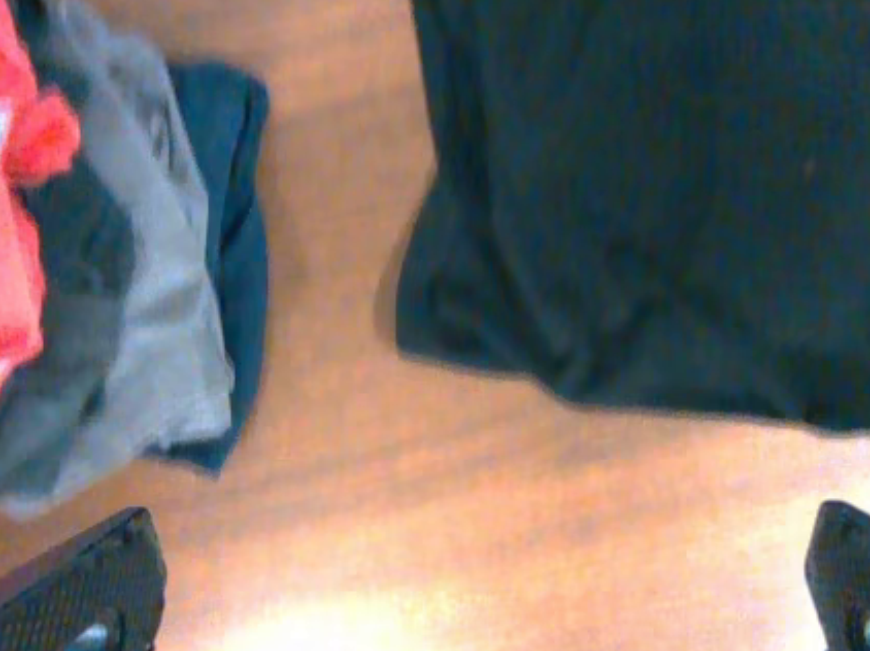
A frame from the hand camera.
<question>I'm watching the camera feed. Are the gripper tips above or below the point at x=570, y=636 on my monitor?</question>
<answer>The gripper tips appear above the point at x=570, y=636 in the picture.</answer>
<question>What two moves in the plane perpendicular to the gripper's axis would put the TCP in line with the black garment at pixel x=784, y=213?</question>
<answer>The sideways and vertical offset from the gripper's axis to the black garment at pixel x=784, y=213 is 18.7 centimetres right and 6.3 centimetres down.</answer>
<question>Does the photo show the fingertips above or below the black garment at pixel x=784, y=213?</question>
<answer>In the photo, the fingertips are below the black garment at pixel x=784, y=213.</answer>
